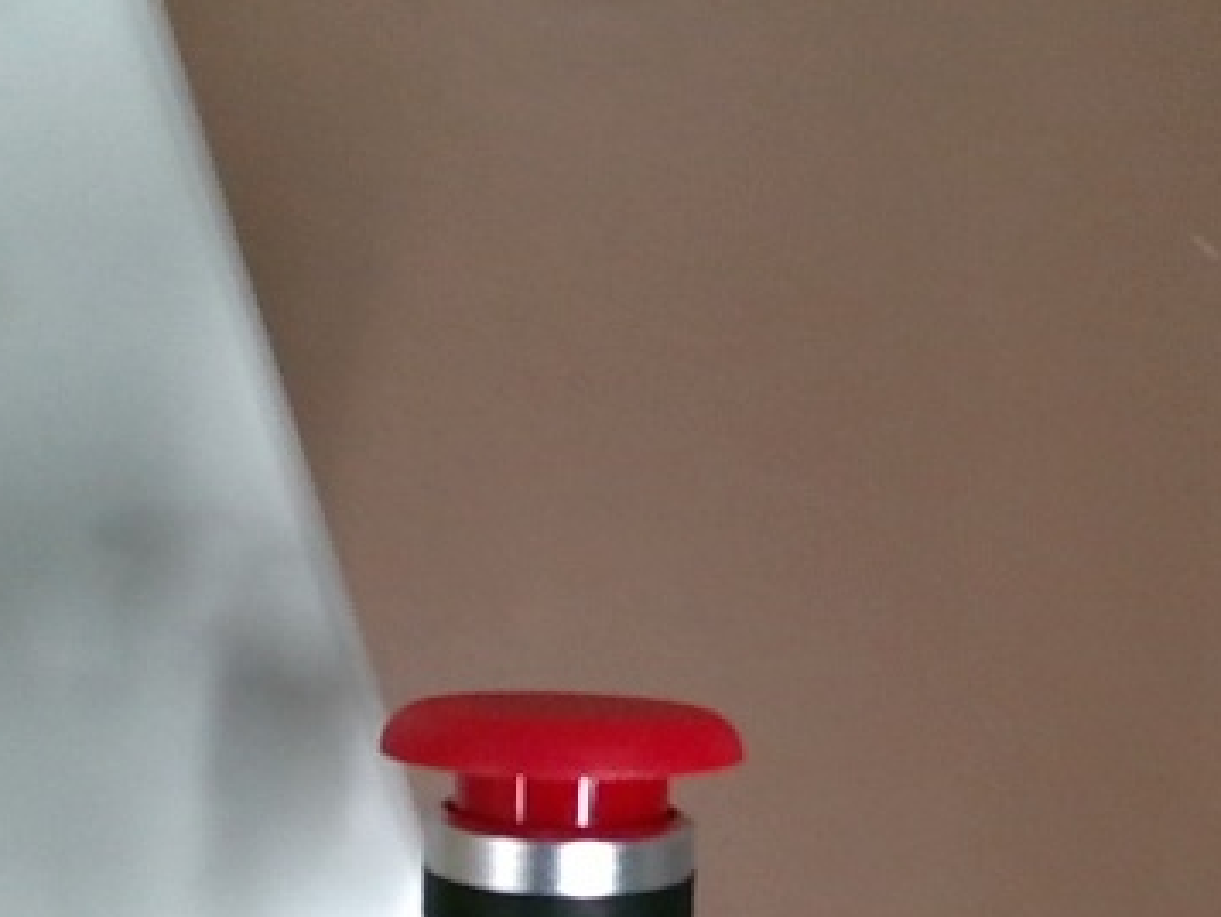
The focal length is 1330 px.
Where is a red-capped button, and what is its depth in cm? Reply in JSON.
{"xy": [552, 761], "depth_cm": 13.7}
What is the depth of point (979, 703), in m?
0.470
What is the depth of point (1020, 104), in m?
0.471
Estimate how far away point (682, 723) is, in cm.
14.3
